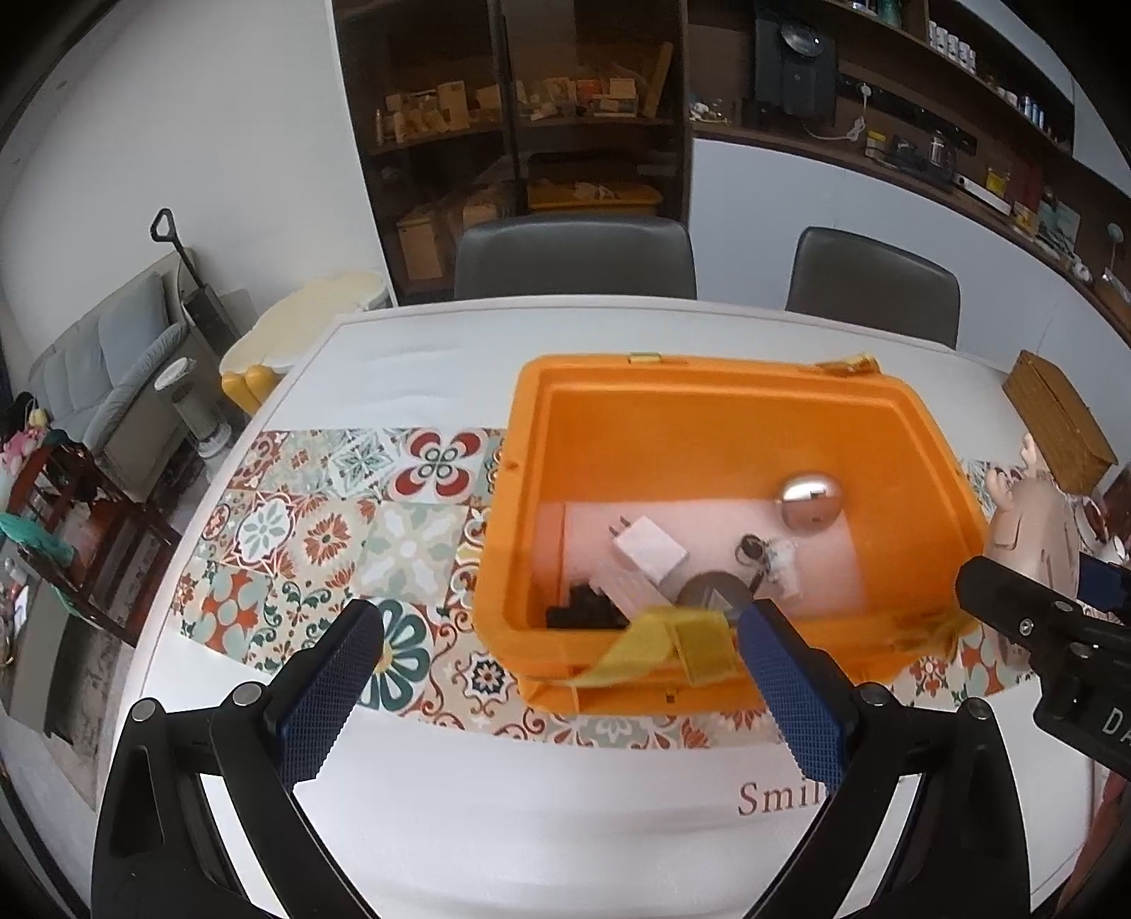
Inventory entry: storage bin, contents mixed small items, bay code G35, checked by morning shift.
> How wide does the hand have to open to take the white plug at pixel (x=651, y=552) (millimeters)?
Around 46 mm.
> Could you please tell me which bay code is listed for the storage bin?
The bay code listed for the storage bin is G35.
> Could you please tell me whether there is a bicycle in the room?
No, there is no bicycle to be seen in the photo.
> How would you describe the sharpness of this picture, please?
Somewhat soft, with slight blur.
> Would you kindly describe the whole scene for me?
A table with a patterned covering holds an open container with a few small objects inside, and gripper jaws reach in from the bottom of the view. Behind the table are two dark chairs, a glass-fronted cabinet and a long counter with shelves above it. A grey sofa stands against the wall on the left.
